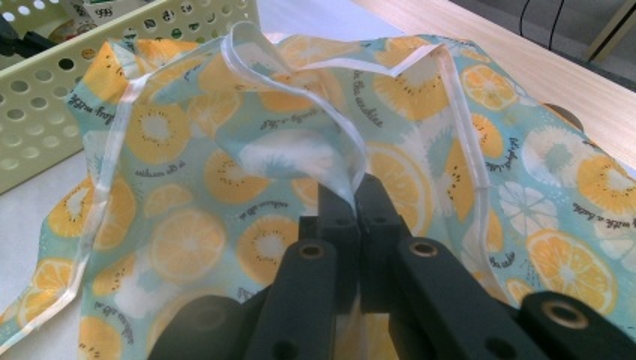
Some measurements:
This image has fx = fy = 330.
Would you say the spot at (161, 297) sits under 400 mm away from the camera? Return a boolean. true
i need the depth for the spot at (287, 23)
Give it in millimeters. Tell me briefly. Roughly 329 mm from the viewpoint.
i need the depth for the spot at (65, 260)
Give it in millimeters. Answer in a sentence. It's roughly 202 mm from the lens.
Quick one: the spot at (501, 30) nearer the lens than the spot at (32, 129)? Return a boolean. false
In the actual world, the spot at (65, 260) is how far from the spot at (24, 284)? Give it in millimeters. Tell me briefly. Roughly 37 mm.
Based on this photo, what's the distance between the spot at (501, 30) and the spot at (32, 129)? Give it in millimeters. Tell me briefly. Estimated: 424 mm.
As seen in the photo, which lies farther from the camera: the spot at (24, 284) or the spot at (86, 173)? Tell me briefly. The spot at (86, 173), I'd say.
